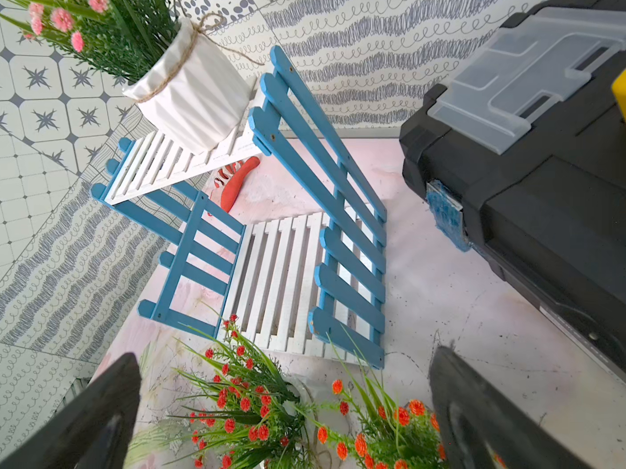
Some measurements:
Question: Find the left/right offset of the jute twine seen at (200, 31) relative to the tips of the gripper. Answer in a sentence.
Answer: To be in line with the jute twine seen at (200, 31), the fingertips should slide 2.8 inches to the left.

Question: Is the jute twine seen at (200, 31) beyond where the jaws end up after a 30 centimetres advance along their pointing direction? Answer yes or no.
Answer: no

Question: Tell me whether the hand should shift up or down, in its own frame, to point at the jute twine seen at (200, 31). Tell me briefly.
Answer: Move up.

